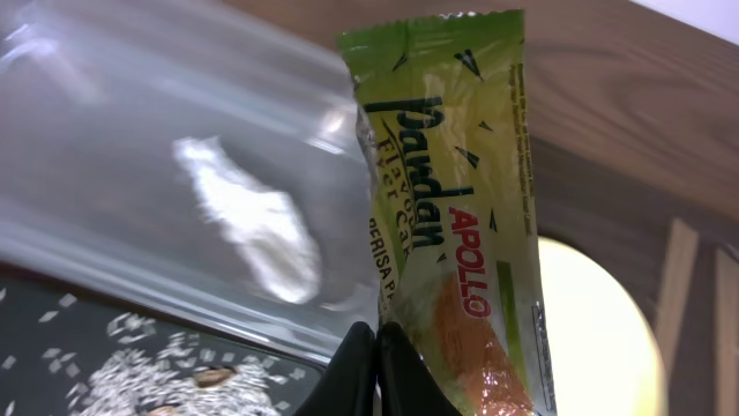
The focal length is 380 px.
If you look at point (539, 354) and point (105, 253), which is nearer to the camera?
point (539, 354)

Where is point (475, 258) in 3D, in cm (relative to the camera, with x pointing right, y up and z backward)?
(2.5, -1.2, -9.3)

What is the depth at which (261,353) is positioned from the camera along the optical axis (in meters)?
0.240

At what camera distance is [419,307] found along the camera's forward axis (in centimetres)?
9.5

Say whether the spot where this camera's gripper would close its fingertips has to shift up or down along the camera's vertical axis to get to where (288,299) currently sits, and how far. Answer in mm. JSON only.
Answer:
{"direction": "down", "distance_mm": 27}

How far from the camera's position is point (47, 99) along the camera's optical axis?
0.248 meters

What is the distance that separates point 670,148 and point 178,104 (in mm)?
408

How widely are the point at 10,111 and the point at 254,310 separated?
205 millimetres

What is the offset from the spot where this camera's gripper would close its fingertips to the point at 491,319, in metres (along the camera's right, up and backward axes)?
(0.031, 0.006, 0.001)

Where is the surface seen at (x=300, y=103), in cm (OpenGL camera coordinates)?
(-5.3, 7.8, -27.8)

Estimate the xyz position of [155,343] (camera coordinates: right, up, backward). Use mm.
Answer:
(-135, -84, -231)

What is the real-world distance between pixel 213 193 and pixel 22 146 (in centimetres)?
12.3

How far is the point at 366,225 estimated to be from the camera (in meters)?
0.266

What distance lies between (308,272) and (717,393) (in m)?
0.325

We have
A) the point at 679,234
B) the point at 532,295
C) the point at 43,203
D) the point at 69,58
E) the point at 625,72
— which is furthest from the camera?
the point at 625,72

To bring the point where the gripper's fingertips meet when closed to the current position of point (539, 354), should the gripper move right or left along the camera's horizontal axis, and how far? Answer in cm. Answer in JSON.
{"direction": "right", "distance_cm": 4.4}

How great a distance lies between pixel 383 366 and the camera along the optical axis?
0.069 m

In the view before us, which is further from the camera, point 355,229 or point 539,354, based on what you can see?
point 355,229

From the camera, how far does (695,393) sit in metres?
0.284

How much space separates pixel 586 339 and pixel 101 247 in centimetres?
34.1

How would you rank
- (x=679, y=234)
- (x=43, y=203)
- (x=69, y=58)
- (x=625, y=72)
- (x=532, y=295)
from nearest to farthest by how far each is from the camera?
(x=532, y=295), (x=43, y=203), (x=69, y=58), (x=679, y=234), (x=625, y=72)

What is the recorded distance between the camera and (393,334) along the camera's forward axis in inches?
3.08

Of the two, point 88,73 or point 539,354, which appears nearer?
point 539,354

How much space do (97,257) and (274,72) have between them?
0.172 meters

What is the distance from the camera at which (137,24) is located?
10.38 inches

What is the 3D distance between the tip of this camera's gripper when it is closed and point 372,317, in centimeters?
16.2

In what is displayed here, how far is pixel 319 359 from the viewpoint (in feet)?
0.801
